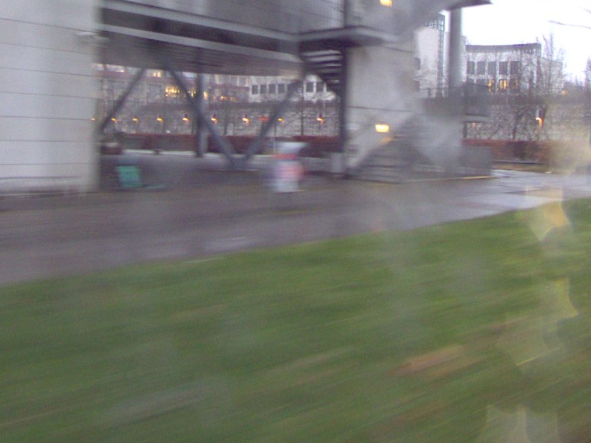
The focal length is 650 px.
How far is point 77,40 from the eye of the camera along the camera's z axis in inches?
532

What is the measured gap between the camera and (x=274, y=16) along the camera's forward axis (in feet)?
68.2

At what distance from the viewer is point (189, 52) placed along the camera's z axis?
22.1m

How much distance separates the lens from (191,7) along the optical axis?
16314 mm

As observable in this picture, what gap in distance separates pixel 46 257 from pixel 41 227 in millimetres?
2228

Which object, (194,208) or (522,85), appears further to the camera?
(522,85)

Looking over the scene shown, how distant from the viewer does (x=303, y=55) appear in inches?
864

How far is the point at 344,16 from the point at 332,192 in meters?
5.40

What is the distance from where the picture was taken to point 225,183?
17097 millimetres

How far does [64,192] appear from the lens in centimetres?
1370

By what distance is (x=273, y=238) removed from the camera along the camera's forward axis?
25.2ft

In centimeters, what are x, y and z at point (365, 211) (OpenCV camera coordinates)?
(131, -19, 1215)

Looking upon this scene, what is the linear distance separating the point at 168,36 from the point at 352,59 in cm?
582

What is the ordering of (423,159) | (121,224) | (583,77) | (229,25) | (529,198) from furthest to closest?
(583,77), (423,159), (229,25), (529,198), (121,224)

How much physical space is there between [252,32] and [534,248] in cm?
1214

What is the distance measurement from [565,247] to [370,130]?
13776 millimetres

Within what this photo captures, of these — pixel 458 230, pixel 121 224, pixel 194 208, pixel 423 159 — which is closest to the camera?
pixel 458 230

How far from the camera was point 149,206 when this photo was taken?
1188 centimetres

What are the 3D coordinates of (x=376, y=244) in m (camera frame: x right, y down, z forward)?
(0.95, 0.26, 7.80)

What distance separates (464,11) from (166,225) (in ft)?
62.3

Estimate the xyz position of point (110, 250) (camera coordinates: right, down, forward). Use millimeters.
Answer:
(-2206, 330, 7812)

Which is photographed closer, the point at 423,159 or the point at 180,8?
the point at 180,8

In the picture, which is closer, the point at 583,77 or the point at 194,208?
the point at 194,208
